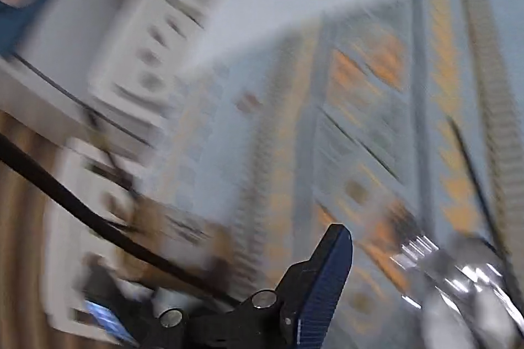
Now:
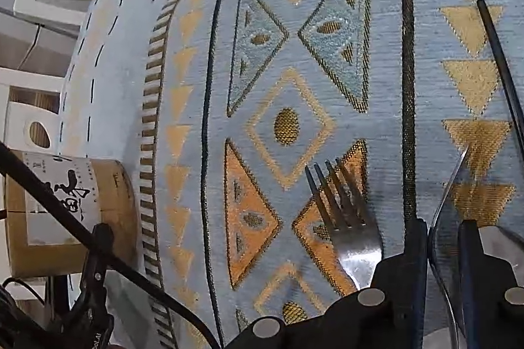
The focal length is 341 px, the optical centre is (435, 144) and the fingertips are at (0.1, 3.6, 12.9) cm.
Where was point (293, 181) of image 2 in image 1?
[365, 221]
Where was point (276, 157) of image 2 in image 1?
[355, 211]
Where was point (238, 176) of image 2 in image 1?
[330, 223]
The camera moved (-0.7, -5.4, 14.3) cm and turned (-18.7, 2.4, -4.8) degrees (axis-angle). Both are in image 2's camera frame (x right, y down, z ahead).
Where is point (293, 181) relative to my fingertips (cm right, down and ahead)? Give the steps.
In image 1: (365, 221)
Lens distortion: small
Corrected for the turn = (365, 221) rotated by (18.7, -2.4, 4.8) degrees = (350, 102)
Disparity in y = 102 - 181 = -79 px
Pixels from centre = 102 - 144 = -42 px
Depth = (focal length * move down - pixels from centre * move ahead) / disparity = (341 * (-5.4) - (-42) * 14.3) / (-79) = (-1841.4 - (-600.6)) / (-79) = -1240.8 / (-79) = 15.7 cm
Right of the camera ≈ -7.0 cm
Down from the camera ≈ 1.8 cm
From the fingertips = (right, down, depth) - fingertips = (-7.0, 1.8, 15.7) - (0.1, 3.6, 12.9) = (-7.1, -1.8, 2.8) cm
Between the fingers? no
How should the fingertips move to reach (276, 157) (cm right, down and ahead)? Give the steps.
In image 1: (355, 211)
Lens distortion: large, but it has little effect on this depth
Corrected for the turn = (355, 211) rotated by (18.7, -2.4, 4.8) degrees = (340, 91)
Disparity in y = 91 - 157 = -66 px
Pixels from centre = 91 - 144 = -53 px
Depth = (focal length * move down - pixels from centre * move ahead) / disparity = (341 * (-5.4) - (-53) * 14.3) / (-66) = (-1841.4 - (-757.9)) / (-66) = -1083.5 / (-66) = 16.4 cm
Right of the camera ≈ -8.3 cm
Down from the camera ≈ 0.7 cm
From the fingertips = (right, down, depth) - fingertips = (-8.3, 0.7, 16.4) - (0.1, 3.6, 12.9) = (-8.4, -2.9, 3.5) cm
Between the fingers? no
